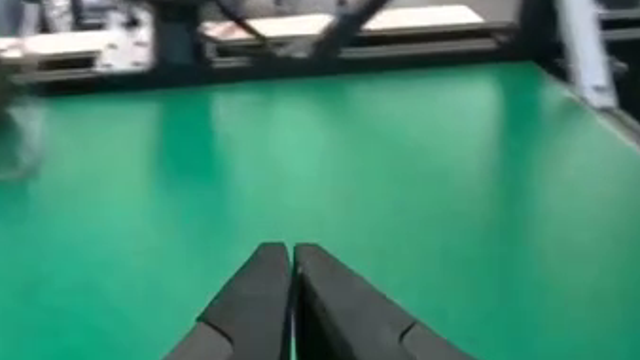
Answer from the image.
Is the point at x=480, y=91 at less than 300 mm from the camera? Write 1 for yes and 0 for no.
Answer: 0
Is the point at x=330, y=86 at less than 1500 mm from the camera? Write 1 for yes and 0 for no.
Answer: 1
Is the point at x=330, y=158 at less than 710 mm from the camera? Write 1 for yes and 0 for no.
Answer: 1
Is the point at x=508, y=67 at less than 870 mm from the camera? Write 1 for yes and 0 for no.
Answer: 1
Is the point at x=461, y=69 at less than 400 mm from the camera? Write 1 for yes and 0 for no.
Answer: 0
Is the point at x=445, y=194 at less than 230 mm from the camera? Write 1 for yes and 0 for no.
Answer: 0
